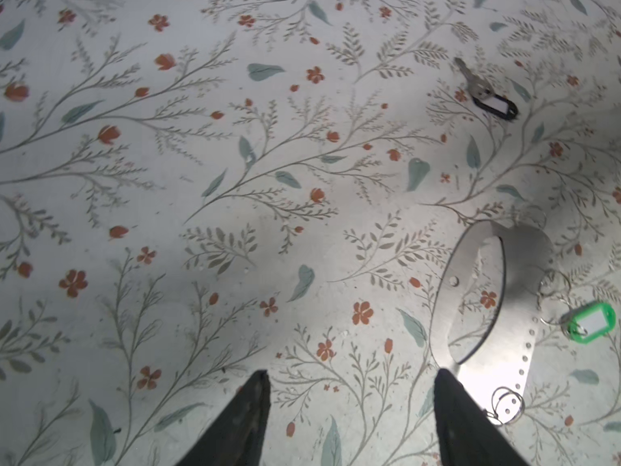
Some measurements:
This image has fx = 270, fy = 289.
Along the gripper's forward direction, how far do the fingertips have left to the black plastic tag at (496, 104)?
Options: 349 mm | 232 mm | 154 mm
232 mm
Relative to the TCP, is the black plastic tag at (496, 104) off to the right?
Options: Yes | No
Yes
